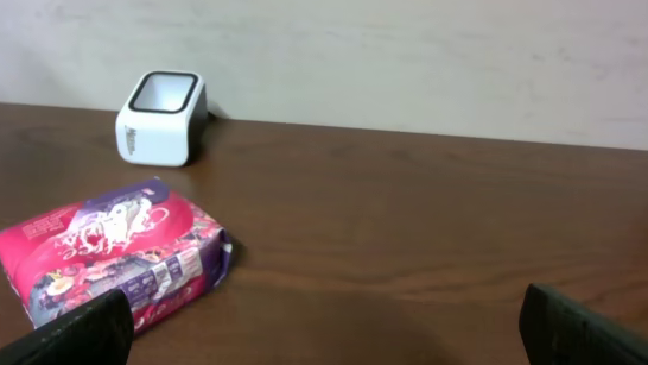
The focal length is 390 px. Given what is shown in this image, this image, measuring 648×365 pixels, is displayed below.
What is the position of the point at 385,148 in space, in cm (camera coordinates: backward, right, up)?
(-55.4, 8.8, 4.9)

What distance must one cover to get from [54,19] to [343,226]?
0.522 m

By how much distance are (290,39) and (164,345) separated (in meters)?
0.426

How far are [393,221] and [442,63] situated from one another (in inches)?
10.77

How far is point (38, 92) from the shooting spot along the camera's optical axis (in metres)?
0.607

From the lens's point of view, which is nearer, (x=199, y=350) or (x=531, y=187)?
(x=199, y=350)

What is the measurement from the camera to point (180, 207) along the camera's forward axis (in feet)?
0.996

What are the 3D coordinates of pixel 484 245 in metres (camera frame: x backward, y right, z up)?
(-0.378, 0.158, -0.062)

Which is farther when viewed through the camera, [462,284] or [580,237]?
[580,237]

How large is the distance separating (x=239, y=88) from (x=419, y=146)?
0.284 m

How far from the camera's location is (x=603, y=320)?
0.076 metres

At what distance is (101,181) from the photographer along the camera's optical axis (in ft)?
1.437

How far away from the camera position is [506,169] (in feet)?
1.697

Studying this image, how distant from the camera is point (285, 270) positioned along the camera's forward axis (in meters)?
0.333

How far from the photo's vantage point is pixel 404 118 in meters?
0.594

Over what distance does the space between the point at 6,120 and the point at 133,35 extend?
0.750 feet

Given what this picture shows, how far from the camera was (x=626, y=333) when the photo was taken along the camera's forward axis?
0.070m

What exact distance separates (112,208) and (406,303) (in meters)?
0.242

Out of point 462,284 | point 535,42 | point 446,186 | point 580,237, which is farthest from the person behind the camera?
point 535,42

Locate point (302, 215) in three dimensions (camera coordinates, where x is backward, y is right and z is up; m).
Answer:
(-0.404, -0.023, -0.035)

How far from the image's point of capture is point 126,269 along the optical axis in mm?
247

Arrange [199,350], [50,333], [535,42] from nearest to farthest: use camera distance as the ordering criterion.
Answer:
1. [50,333]
2. [199,350]
3. [535,42]

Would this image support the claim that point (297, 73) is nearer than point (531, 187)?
No
